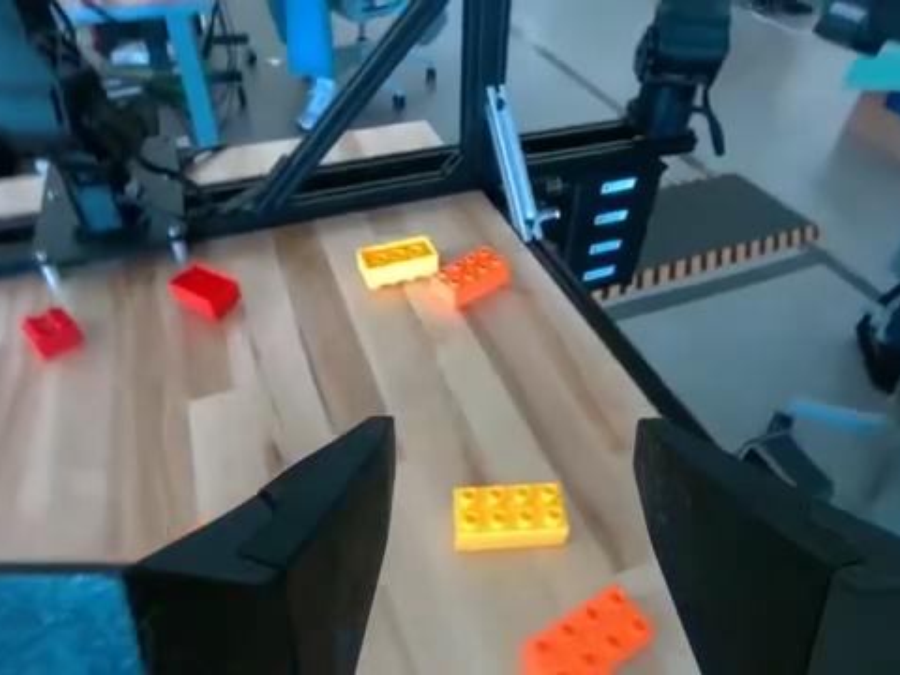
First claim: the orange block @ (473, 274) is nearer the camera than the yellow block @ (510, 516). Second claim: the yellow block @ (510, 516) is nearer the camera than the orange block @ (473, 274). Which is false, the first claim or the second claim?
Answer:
the first claim
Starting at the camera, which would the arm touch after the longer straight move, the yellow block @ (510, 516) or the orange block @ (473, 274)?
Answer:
the orange block
